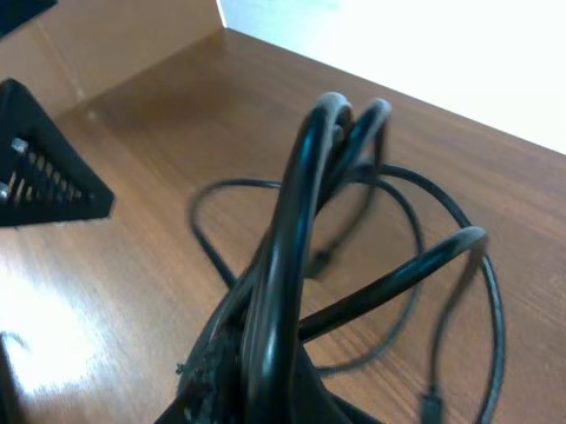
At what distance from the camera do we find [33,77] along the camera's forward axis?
0.774 metres

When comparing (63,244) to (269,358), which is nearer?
(269,358)

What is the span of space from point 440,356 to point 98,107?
32.39 inches

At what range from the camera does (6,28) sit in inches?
6.61

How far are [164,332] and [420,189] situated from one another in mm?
389

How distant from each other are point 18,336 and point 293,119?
1.774 feet

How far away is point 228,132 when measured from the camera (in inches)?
27.54

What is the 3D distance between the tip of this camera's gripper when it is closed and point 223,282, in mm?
403

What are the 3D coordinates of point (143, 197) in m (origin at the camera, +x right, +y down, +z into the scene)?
(-0.231, -0.024, 0.618)

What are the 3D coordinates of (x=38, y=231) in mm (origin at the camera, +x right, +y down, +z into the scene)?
(-404, 32, 602)

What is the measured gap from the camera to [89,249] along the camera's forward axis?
560 mm

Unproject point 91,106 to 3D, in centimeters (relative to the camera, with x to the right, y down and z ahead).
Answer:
(-44.2, -24.3, 85.0)

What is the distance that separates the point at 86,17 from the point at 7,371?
711mm

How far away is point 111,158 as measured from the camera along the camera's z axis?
0.705m

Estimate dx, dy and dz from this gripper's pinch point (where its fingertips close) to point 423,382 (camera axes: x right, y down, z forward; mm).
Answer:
(144, 132, 287)

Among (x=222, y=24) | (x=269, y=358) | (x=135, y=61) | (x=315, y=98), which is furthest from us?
(x=222, y=24)

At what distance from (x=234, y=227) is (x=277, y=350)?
1.596 feet

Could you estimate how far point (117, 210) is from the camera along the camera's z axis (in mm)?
608

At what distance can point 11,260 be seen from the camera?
567 millimetres

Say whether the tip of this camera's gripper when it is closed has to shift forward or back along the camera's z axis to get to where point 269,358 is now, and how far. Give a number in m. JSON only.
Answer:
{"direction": "back", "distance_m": 0.030}

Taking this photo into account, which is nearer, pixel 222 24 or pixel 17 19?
pixel 17 19

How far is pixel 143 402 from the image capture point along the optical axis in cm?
40.2

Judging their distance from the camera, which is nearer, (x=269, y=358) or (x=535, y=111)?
(x=269, y=358)

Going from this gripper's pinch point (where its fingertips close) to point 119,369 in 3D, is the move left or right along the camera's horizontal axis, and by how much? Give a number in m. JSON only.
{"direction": "left", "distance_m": 0.183}

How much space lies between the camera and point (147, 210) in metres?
0.597

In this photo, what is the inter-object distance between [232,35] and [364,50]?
1.360 feet

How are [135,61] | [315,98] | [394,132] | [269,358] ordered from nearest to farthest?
1. [269,358]
2. [394,132]
3. [315,98]
4. [135,61]
